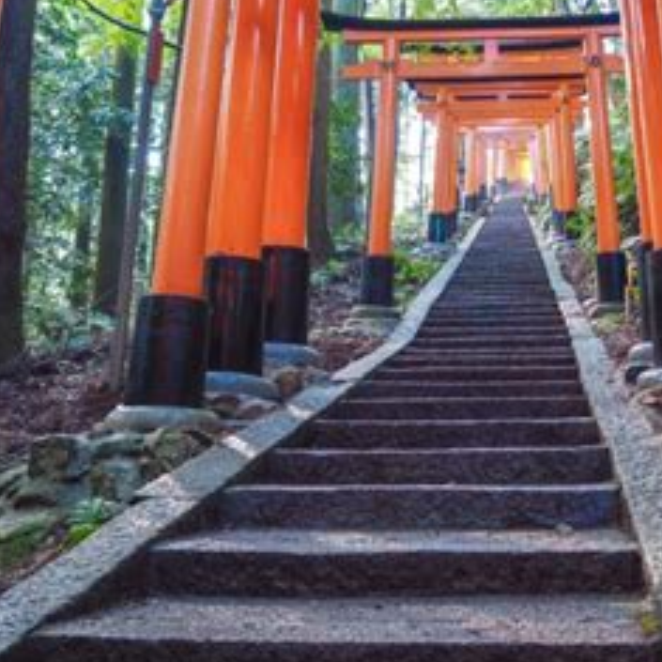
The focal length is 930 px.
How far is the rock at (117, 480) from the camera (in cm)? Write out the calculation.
Edges: (84, 478), (143, 478)
Real span ~ 28.6 cm
Span in the image = 143 - 84 = 59 px
Distance = focal length * real span / span in the image = 930 * 28.6 / 59 = 450.8 cm
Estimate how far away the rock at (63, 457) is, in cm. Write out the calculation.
Edges: (27, 458), (91, 458)
Real span ~ 31.7 cm
Span in the image = 91 - 27 = 64 px
Distance = focal length * real span / span in the image = 930 * 31.7 / 64 = 460.6 cm
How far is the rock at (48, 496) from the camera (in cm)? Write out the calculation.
Edges: (9, 495), (87, 492)
Real span ~ 37.4 cm
Span in the image = sqrt((87 - 9)**2 + (495 - 492)**2) = 78 px
Distance = focal length * real span / span in the image = 930 * 37.4 / 78 = 445.9 cm
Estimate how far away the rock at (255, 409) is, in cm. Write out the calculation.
Edges: (225, 400), (277, 406)
Real span ~ 33.4 cm
Span in the image = sqrt((277 - 225)**2 + (406 - 400)**2) = 52 px
Distance = focal length * real span / span in the image = 930 * 33.4 / 52 = 597.3 cm
